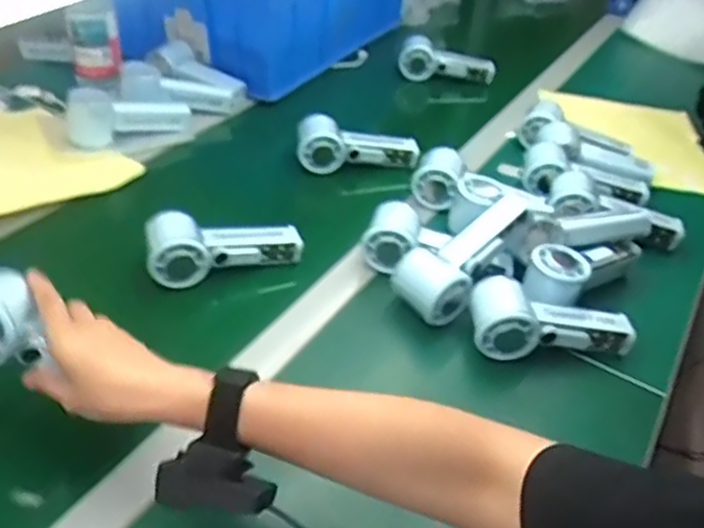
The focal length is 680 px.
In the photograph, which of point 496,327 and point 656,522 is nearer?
point 656,522

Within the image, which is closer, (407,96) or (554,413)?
(554,413)

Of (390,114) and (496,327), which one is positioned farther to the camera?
(390,114)

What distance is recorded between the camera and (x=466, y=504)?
390mm

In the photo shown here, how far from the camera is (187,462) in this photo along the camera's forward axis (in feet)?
1.344

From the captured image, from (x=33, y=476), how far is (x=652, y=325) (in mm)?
780

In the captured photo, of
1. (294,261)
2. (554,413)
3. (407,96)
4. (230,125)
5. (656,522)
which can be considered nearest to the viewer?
(656,522)

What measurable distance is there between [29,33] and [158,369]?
0.838 metres

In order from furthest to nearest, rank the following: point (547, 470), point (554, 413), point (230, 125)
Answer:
1. point (230, 125)
2. point (554, 413)
3. point (547, 470)

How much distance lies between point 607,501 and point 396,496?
12.9cm

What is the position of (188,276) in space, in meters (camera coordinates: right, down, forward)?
(-0.162, 0.012, 0.671)

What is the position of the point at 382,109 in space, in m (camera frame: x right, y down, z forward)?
(0.058, -0.292, 1.280)

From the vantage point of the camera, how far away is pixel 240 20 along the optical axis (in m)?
0.999

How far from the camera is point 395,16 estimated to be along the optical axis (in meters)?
1.401

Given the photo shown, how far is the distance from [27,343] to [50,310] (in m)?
0.030

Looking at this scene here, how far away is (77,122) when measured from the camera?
871 millimetres

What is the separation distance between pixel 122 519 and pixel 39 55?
854mm

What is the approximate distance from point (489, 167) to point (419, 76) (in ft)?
0.666

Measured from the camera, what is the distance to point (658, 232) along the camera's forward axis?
81.5 centimetres

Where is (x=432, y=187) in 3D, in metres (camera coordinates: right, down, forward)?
(0.097, -0.092, 0.820)

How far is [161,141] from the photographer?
92.5 centimetres

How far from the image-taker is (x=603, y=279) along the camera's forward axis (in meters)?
0.769

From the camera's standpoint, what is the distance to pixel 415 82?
3.923 feet
